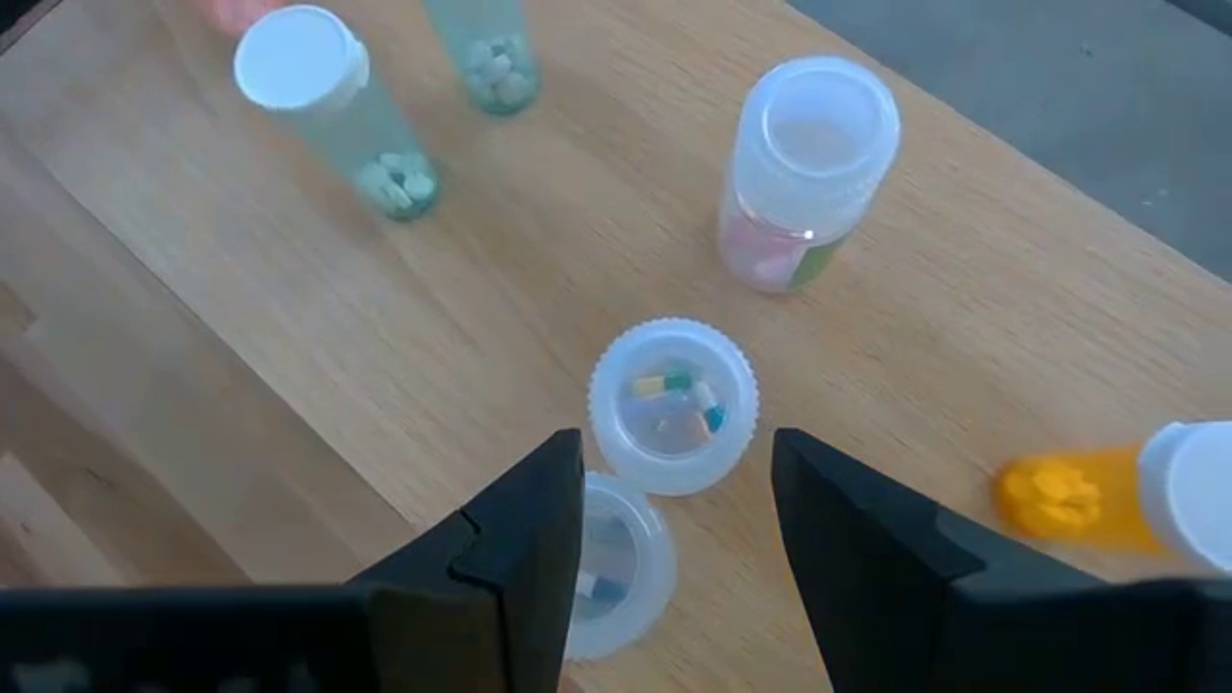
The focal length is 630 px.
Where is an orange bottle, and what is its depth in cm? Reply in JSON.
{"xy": [1059, 493], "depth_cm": 14.9}
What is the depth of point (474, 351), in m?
0.179
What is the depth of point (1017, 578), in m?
0.058
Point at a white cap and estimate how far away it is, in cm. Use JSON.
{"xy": [1186, 453], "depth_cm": 10.5}
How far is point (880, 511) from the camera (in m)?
0.074
